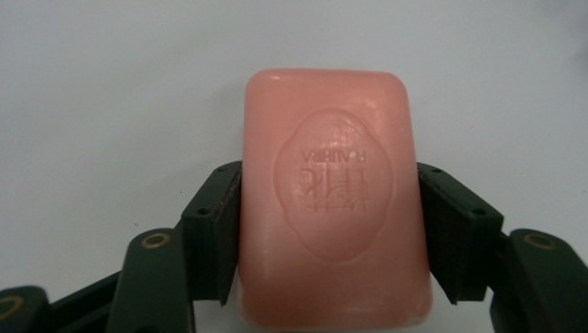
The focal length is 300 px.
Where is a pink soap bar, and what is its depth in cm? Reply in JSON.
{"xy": [333, 265], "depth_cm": 7.5}
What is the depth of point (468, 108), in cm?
12.8
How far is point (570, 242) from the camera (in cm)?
11.5
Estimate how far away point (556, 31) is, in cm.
14.3
